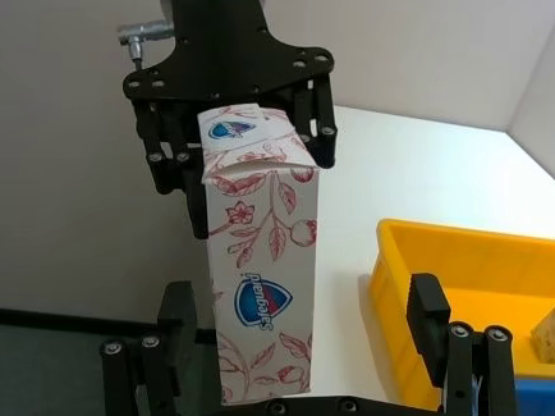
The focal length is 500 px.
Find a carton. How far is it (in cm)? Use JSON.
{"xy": [260, 179], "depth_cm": 15.2}
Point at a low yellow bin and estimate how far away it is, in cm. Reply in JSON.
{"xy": [507, 280], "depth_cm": 48.9}
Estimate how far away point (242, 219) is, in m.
0.157
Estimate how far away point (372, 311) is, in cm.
47.4
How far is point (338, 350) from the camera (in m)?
0.428
